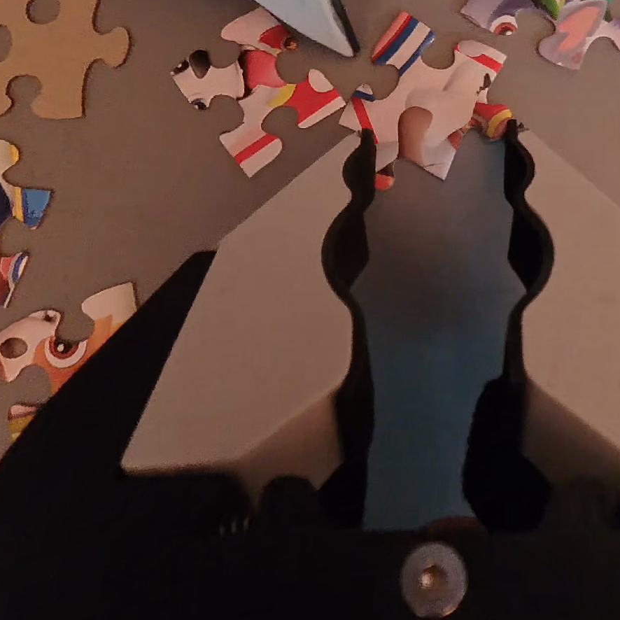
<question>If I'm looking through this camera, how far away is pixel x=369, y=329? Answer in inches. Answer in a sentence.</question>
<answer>Pixel x=369, y=329 has a depth from the camera of 6.0 inches.</answer>
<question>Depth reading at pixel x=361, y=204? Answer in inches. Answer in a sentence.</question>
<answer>Looking through the camera, pixel x=361, y=204 is about 4.8 inches away.</answer>
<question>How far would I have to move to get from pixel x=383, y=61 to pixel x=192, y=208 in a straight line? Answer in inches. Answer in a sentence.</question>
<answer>A string stretched from pixel x=383, y=61 to pixel x=192, y=208 would measure 2.6 inches.</answer>
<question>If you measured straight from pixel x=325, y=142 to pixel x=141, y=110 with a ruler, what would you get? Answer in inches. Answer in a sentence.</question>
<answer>Pixel x=325, y=142 and pixel x=141, y=110 sit about 2.1 inches from each other.</answer>
